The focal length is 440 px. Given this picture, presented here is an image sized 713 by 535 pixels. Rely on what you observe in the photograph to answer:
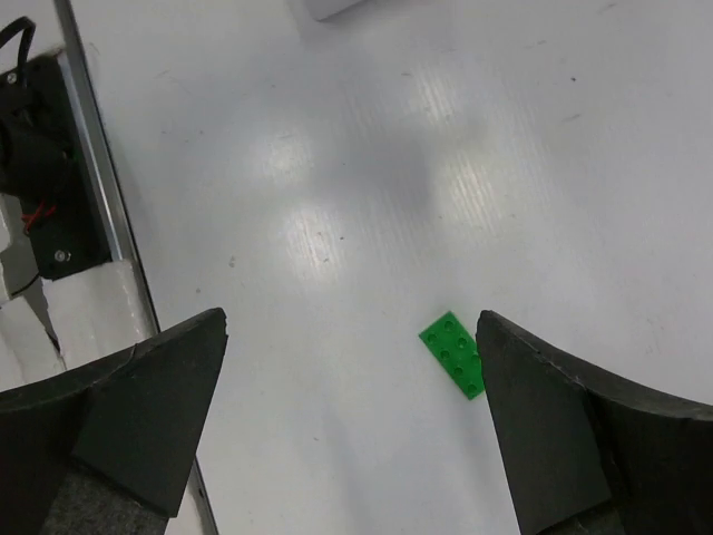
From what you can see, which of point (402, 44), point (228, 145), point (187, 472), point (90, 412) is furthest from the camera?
point (228, 145)

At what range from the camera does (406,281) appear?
0.351 metres

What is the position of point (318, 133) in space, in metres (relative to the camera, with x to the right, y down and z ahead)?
(-0.039, -0.110, 0.365)

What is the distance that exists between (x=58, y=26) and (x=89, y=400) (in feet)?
1.555

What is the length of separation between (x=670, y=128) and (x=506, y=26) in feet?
0.475

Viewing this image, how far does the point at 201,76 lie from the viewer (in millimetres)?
385

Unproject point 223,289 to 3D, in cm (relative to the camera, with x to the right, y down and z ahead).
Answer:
(-12.3, 2.1, 37.9)

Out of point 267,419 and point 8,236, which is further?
point 8,236

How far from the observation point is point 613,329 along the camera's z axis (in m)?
0.324

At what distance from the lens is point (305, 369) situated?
36.5 cm

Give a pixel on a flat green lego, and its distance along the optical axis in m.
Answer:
[453, 352], 0.337 m

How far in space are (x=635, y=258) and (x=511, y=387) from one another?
0.268 metres

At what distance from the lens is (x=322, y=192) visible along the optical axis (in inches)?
14.34

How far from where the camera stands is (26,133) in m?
0.355

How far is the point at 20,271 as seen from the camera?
42.2 cm

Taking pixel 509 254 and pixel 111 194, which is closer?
pixel 509 254

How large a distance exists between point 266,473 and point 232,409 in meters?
0.061

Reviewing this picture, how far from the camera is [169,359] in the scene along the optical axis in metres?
0.109
